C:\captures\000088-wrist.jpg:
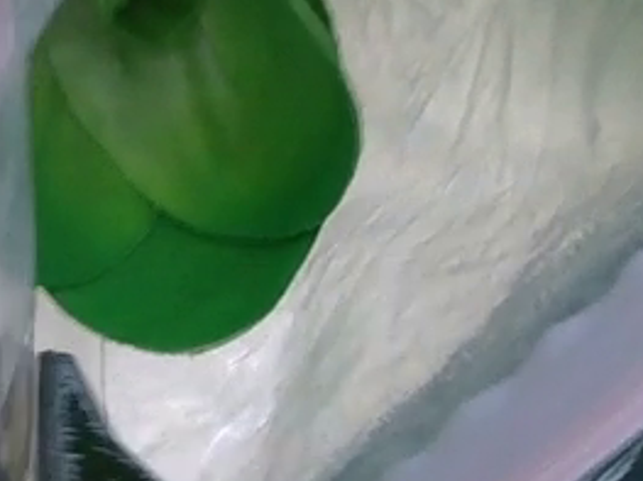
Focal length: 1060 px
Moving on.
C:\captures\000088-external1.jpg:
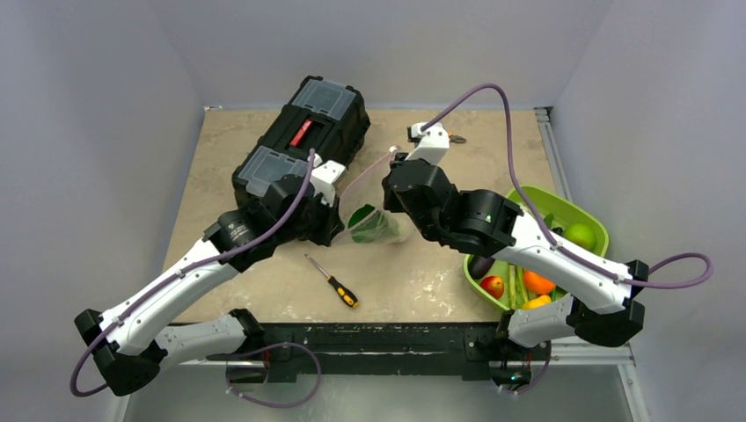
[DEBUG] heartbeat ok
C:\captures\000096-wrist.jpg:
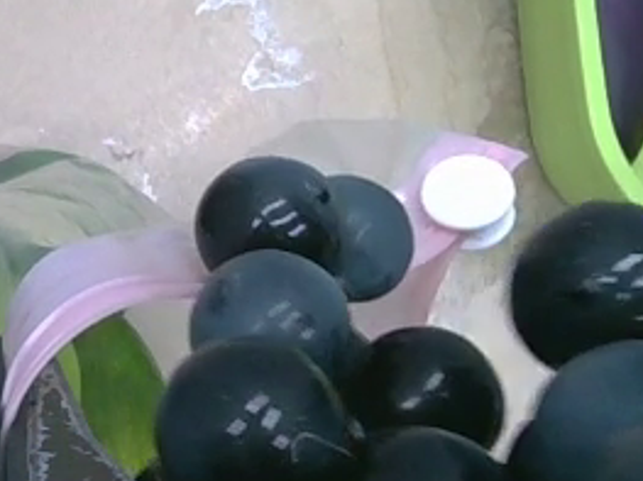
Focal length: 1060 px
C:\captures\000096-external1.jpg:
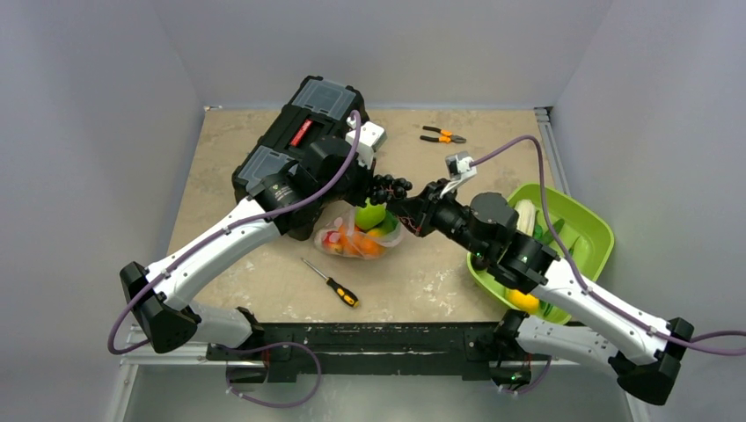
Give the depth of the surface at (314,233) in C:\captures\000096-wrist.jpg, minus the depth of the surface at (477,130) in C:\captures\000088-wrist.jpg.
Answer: -32.0cm
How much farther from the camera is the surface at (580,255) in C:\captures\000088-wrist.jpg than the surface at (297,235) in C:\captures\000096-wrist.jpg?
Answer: 34.2cm
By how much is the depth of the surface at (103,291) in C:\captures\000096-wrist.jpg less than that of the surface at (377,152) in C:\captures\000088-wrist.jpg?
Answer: 29.8cm
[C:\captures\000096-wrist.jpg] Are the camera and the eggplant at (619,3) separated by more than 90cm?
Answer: no
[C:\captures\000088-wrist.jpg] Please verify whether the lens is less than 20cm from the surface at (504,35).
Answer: no
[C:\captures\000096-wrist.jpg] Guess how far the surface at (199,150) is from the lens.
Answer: 44.3cm
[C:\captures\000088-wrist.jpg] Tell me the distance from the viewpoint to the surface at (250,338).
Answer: 41.4cm
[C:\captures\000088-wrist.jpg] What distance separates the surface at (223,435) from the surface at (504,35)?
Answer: 20.5cm
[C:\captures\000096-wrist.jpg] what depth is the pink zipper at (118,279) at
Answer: 14.4cm
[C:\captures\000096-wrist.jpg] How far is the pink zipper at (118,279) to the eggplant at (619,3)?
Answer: 37.1cm
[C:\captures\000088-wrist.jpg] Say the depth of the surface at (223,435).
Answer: 40.9cm
